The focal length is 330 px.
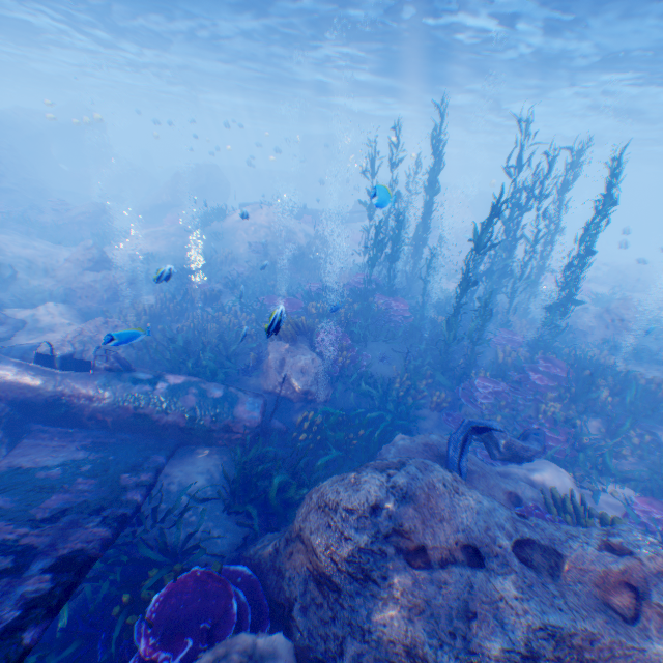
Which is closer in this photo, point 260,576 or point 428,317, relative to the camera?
point 260,576

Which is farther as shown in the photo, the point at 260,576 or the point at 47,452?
the point at 47,452

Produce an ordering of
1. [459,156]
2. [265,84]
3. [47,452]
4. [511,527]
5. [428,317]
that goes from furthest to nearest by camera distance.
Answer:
[459,156]
[265,84]
[428,317]
[47,452]
[511,527]

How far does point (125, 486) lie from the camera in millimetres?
5520

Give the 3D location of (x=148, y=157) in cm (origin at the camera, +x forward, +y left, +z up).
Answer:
(5078, 2801, 2658)

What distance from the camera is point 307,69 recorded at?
23922 mm

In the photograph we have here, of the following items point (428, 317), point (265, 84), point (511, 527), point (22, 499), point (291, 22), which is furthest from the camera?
point (265, 84)

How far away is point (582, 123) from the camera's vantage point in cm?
3039

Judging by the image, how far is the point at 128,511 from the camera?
4.84m

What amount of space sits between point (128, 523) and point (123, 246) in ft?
62.7

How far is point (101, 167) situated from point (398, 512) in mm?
45461

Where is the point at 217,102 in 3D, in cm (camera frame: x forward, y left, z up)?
(3984, 1376, 2758)

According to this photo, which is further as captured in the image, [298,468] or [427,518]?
[298,468]

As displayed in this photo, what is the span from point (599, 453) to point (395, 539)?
706 centimetres

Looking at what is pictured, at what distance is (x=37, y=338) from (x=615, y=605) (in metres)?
13.7

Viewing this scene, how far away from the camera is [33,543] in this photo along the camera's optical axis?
4.00 meters

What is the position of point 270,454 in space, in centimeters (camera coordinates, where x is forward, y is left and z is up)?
(736, 134, -272)

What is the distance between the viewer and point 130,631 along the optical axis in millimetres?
4305

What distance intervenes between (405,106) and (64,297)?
106ft

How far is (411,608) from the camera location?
159 inches

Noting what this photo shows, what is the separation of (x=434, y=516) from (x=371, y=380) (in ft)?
20.6

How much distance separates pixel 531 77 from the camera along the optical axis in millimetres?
20406

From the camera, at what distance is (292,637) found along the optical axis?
4258 millimetres
